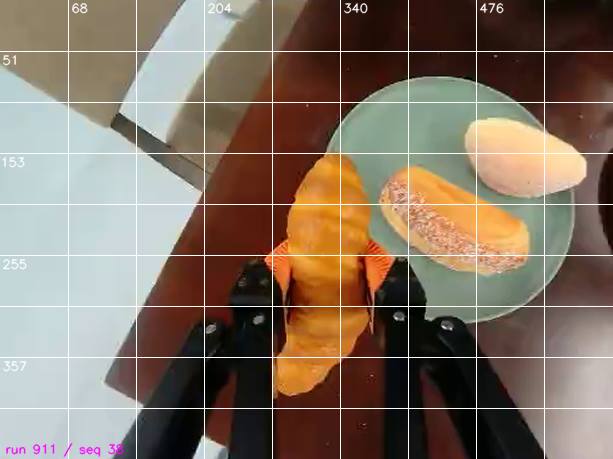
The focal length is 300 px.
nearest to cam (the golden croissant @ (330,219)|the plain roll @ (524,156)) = the golden croissant
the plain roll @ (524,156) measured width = 66 millimeters
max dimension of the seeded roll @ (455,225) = 132 millimeters
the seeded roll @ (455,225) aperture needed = 69 millimeters
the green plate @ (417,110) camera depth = 334 millimeters
